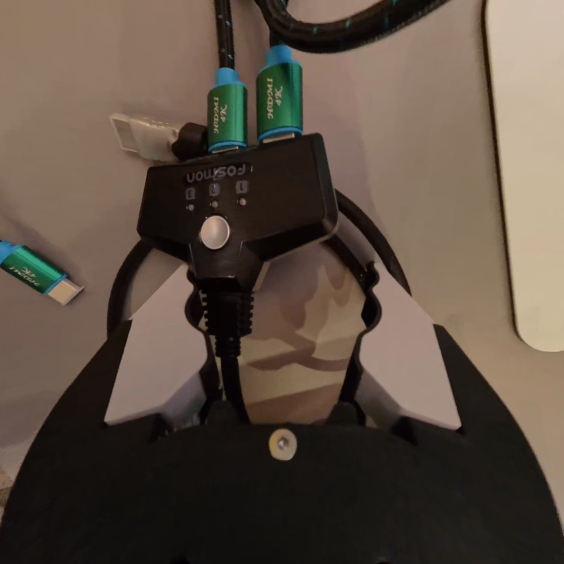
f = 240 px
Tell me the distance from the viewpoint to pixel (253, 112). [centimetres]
12.6

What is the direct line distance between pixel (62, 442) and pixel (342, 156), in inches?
6.1

